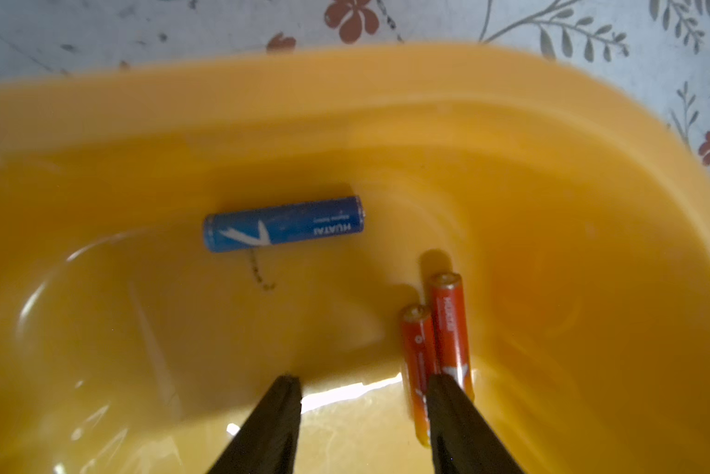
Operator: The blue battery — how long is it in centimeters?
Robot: 4.2 centimeters
